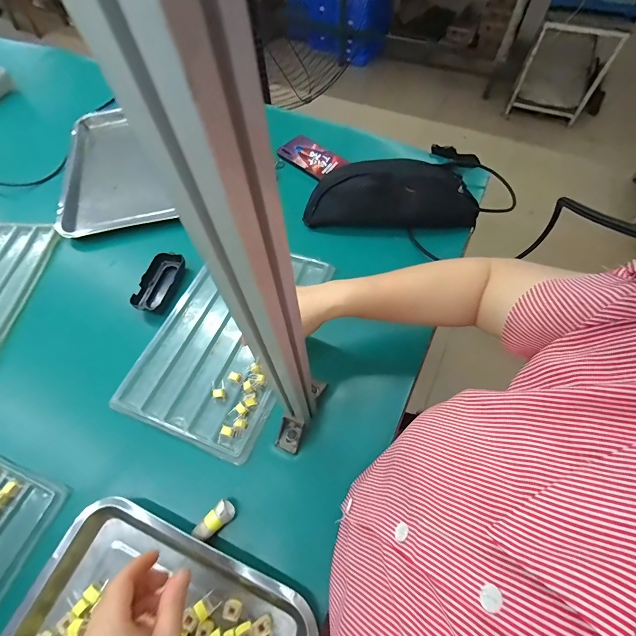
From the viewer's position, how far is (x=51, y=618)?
328mm

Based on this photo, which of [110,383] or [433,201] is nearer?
[433,201]

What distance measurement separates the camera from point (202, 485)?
662 mm

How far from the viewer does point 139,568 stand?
265 mm

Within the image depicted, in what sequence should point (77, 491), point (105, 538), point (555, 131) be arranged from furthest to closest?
1. point (555, 131)
2. point (77, 491)
3. point (105, 538)

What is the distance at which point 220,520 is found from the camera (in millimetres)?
353

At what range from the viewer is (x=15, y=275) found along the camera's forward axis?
57.8 cm

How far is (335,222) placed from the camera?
0.561 m

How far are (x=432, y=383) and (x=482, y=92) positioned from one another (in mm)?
1917

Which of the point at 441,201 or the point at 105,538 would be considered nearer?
the point at 105,538

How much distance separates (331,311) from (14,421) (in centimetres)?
51.8

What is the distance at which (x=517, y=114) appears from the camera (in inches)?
73.70

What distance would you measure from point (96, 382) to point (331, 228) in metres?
0.522

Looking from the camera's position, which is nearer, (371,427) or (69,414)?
(371,427)

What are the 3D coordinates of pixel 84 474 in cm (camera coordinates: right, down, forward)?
(-38.3, 25.8, 53.3)

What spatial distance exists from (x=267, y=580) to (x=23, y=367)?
511mm

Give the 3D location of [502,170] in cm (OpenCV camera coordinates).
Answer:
(109.7, -87.2, 196.1)

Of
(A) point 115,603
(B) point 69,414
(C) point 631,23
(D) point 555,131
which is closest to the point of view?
(A) point 115,603

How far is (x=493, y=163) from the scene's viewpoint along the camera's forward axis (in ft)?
6.412

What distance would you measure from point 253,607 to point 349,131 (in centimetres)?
85.2

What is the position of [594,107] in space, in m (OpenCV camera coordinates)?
(1.527, -1.160, 1.836)

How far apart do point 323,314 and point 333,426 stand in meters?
0.159

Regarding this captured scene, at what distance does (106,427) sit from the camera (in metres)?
0.596
